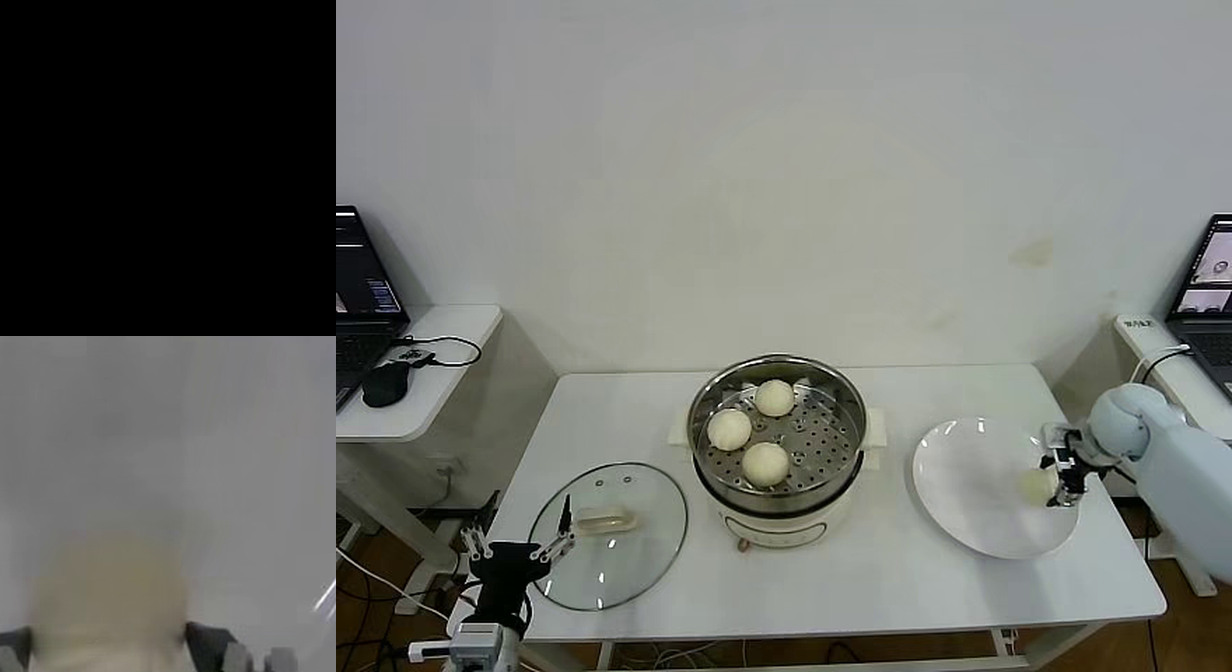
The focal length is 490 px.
What is the depth value of the surface at <160, 475>? Round it.
The camera is 25 centimeters from the surface at <160, 475>.
Estimate, in the real 3D scene, the distance from the surface at <121, 401> to the surface at <333, 404>. Round it.
Around 11 centimeters, point to point.
Could you estimate how far the surface at <196, 569> is from the camera? Round it.
Around 26 centimeters.
What's the z-distance of the surface at <121, 401> from the camera? Round it.
The surface at <121, 401> sits about 24 centimeters away.
I'd like the distance from the camera to the surface at <176, 407>. Round it.
I'd say 25 centimeters.
How far back from the lens is the surface at <335, 484>? Round it.
Looks like 28 centimeters.
